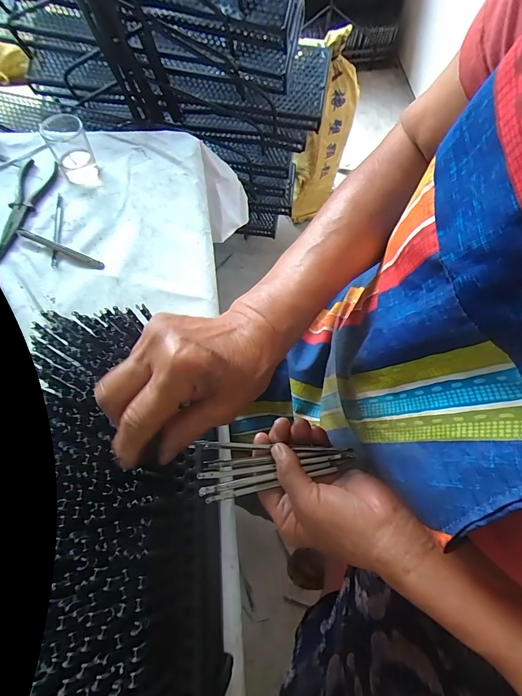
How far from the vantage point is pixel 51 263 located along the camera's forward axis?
1.713ft

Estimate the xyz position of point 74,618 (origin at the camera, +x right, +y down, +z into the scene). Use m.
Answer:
(-0.111, 0.160, 0.224)

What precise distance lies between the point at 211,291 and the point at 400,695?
44.3cm

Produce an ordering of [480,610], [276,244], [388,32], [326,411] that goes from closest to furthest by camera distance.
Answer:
[480,610]
[326,411]
[276,244]
[388,32]

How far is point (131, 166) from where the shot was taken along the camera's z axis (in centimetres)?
61.2

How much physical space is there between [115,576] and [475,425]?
22.9 centimetres

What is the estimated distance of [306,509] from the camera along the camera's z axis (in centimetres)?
26.8

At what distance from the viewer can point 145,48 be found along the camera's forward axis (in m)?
0.69

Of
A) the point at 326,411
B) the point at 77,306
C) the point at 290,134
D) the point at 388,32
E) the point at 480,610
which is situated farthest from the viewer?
the point at 388,32

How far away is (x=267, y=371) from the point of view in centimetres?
25.1

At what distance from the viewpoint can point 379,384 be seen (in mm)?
267

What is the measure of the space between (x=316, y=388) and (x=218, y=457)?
0.15 metres

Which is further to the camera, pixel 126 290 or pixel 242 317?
pixel 126 290

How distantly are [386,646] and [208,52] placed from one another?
88.6 cm

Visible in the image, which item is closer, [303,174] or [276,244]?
[303,174]

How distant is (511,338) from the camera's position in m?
0.16

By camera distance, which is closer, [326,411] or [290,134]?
[326,411]

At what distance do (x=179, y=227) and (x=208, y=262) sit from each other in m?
0.08

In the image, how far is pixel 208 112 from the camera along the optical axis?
827 millimetres

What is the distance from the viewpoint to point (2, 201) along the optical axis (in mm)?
561

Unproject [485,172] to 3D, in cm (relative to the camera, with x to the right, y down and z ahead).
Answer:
(8.8, -6.9, 14.8)

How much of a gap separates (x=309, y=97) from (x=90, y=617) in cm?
88.5

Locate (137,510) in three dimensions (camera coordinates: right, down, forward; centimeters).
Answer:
(-8.2, 10.9, 25.2)
